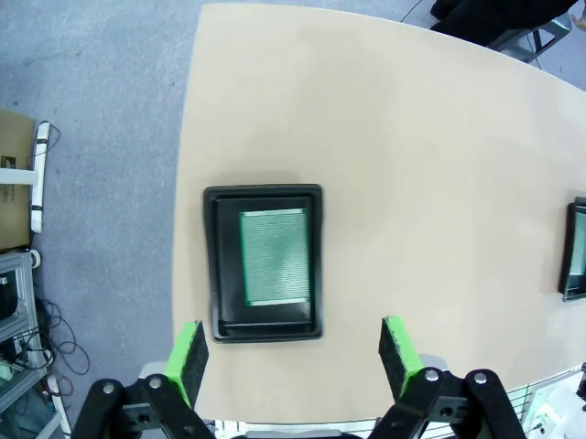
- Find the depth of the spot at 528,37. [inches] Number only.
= 49
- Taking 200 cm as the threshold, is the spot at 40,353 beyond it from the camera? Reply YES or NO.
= NO
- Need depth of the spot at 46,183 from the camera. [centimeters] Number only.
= 117
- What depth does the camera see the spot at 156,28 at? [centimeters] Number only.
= 115
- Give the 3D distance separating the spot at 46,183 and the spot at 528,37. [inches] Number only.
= 99
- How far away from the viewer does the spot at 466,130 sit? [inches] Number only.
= 16
